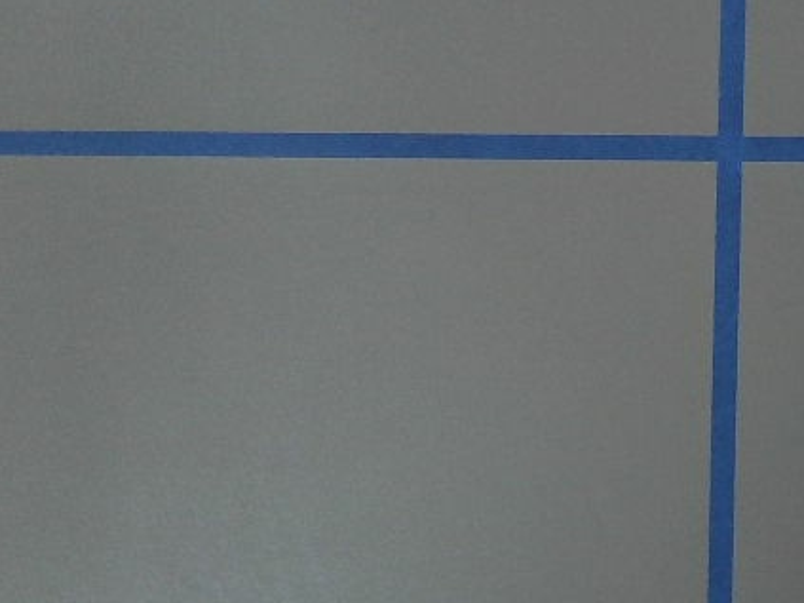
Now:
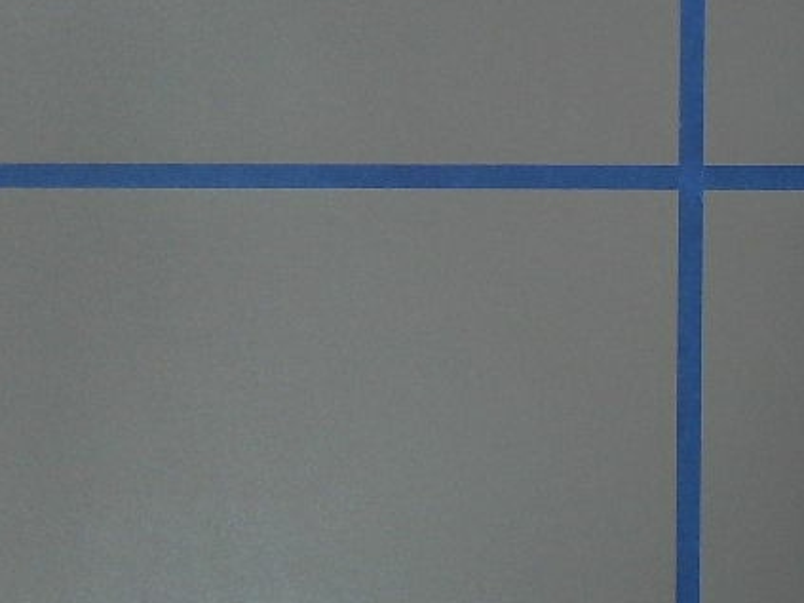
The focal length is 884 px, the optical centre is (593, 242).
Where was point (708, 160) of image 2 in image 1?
[748, 131]
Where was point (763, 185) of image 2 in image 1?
[803, 157]
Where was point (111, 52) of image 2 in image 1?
[138, 17]
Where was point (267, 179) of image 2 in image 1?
[296, 148]
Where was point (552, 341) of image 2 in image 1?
[585, 315]
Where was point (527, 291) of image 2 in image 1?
[560, 265]
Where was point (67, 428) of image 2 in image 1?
[93, 399]
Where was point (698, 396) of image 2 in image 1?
[734, 373]
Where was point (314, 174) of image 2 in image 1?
[344, 143]
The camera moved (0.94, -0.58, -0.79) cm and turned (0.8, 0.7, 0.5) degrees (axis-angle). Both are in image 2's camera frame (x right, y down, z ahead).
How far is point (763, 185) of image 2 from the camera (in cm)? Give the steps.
Same point in image 1: (803, 157)
Lens distortion: small
With the camera's turn undone = (803, 157) rotated by (-0.8, -0.7, -0.5) degrees = (791, 168)
Shift in x = 791 − 763 = 28 px
Pixels from centre = 791 − 593 = 198 px
Depth = (focal length × move right − pixels from centre × move ahead) ÷ shift = (884 × 0.94 − 198 × (-0.79)) ÷ 28 = (830.96 − (-156.42)) ÷ 28 = 987.38 ÷ 28 = 35.3 cm
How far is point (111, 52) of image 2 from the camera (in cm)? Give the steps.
Same point in image 1: (138, 17)
Lens distortion: small
With the camera's turn undone = (138, 17) rotated by (-0.8, -0.7, -0.5) degrees = (124, 33)
Shift in y = 33 − 52 = -19 px
Pixels from centre = 33 − 242 = -209 px
Depth = (focal length × move down − pixels from centre × move ahead) ÷ shift = (884 × (-0.58) − (-209) × (-0.79)) ÷ (-19) = (-512.72 − 165.11) ÷ (-19) = -677.83 ÷ (-19) = 35.7 cm
